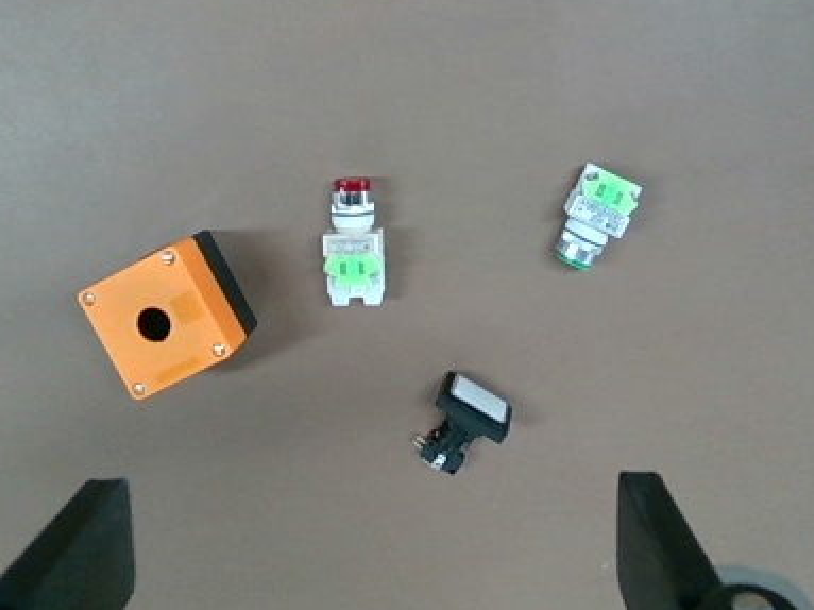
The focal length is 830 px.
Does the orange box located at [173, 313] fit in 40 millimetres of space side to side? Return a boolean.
False
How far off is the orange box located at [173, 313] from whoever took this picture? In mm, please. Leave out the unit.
502
